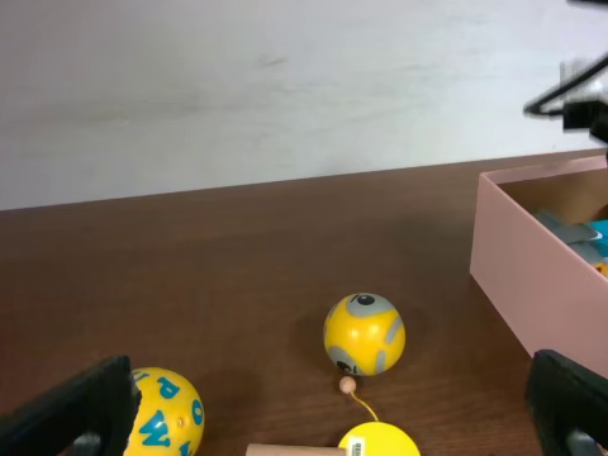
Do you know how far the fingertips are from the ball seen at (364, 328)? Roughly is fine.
178 mm.
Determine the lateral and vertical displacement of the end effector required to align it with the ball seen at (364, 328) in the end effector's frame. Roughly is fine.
Right 19 mm / down 105 mm.
